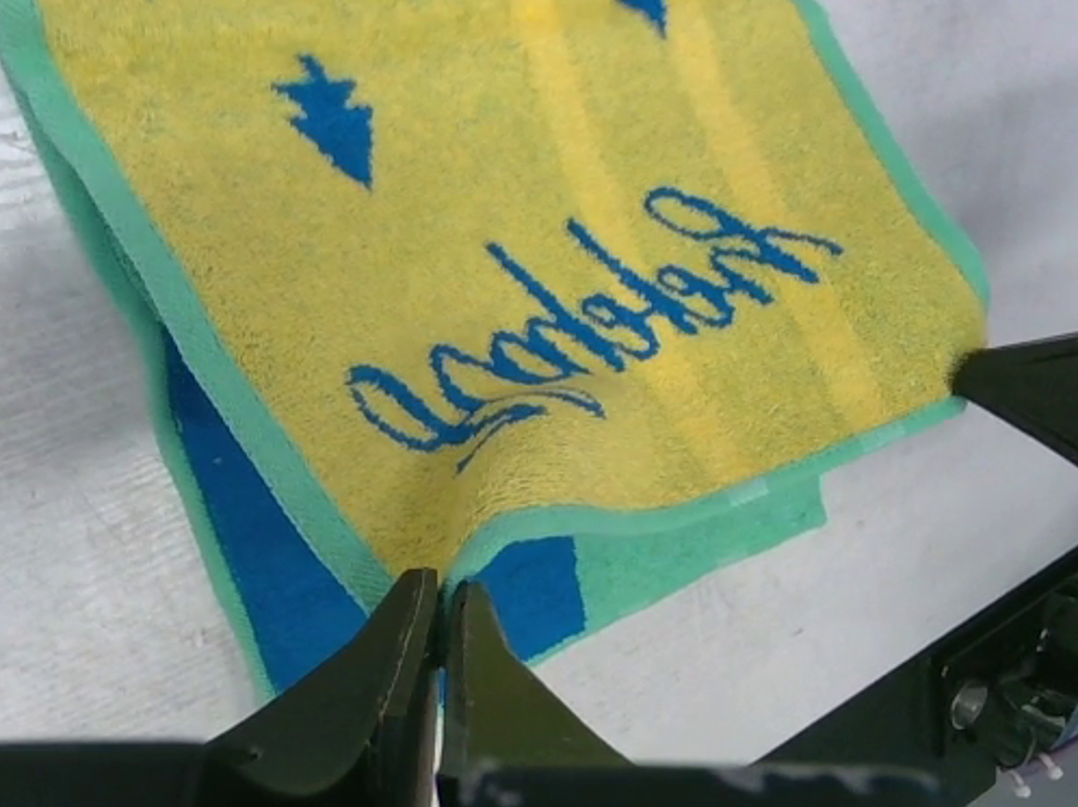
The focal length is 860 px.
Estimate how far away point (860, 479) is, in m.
0.385
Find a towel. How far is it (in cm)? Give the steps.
Position in the image: (535, 271)
Edge pixels: (133, 313), (981, 313)
Size in pixels = 981 − 133 = 848 px
Actual size ≈ 24.9 cm
Distance from the camera = focal length × actual size ÷ size in pixels = 860 × 24.9 ÷ 848 = 25.3 cm
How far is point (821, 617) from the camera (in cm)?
39.9
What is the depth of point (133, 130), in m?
0.204
